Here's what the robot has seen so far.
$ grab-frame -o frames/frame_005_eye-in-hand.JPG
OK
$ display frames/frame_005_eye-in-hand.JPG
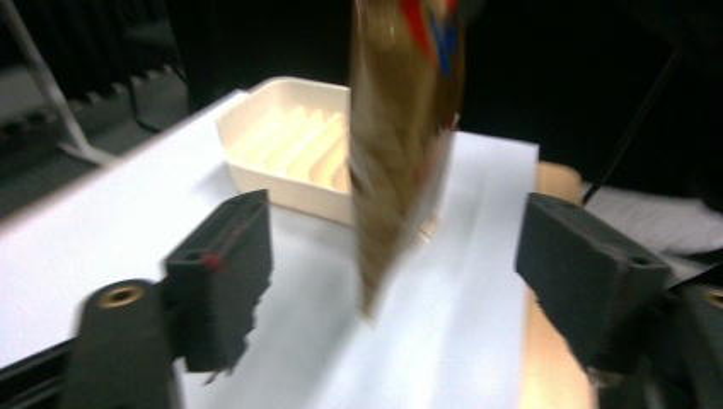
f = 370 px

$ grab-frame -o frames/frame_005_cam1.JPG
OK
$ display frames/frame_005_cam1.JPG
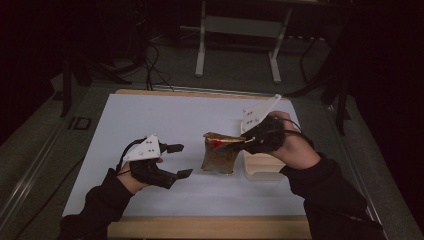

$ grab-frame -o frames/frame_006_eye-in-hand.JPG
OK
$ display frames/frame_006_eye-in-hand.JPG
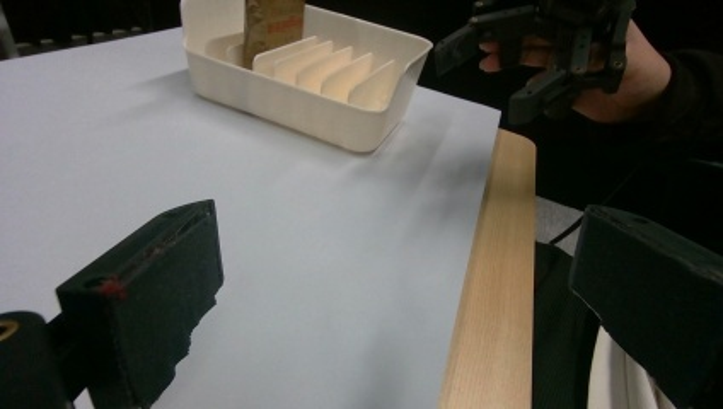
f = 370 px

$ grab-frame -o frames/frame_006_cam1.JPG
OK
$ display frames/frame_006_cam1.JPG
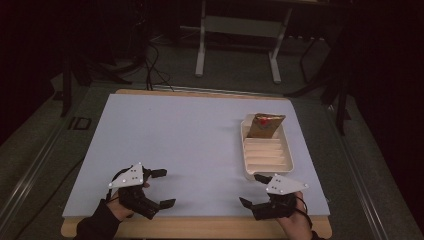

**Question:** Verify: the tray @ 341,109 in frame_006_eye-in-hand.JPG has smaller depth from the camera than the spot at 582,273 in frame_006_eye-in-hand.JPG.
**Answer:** No.

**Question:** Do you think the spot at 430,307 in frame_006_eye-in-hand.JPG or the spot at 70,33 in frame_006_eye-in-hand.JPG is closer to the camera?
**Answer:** The spot at 430,307 in frame_006_eye-in-hand.JPG.

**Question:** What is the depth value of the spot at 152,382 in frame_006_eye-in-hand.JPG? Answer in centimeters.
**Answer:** It's about 6 centimeters away.

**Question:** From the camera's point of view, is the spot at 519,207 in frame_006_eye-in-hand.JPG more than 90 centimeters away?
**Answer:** No.

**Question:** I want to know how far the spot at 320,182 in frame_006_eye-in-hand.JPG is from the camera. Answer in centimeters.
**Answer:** About 31 centimeters.

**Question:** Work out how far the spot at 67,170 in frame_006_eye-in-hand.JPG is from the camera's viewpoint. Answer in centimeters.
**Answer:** Maybe 27 centimeters.

